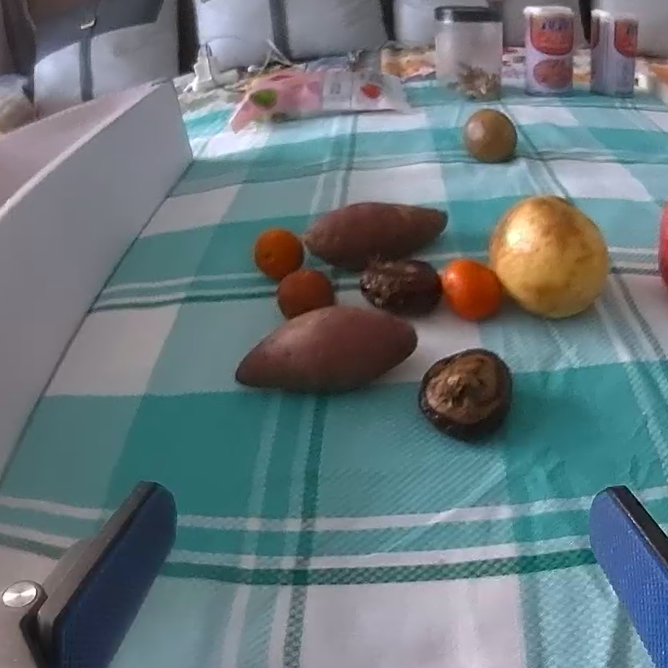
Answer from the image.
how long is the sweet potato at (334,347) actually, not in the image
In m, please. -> I'd put the sweet potato at (334,347) at 0.076 m.
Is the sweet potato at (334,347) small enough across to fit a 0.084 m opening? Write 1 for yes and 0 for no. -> 1
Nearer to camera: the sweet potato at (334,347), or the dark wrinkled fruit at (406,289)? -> The sweet potato is the nearer one.
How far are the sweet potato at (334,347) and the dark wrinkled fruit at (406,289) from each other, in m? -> That's roughly 0.061 m.
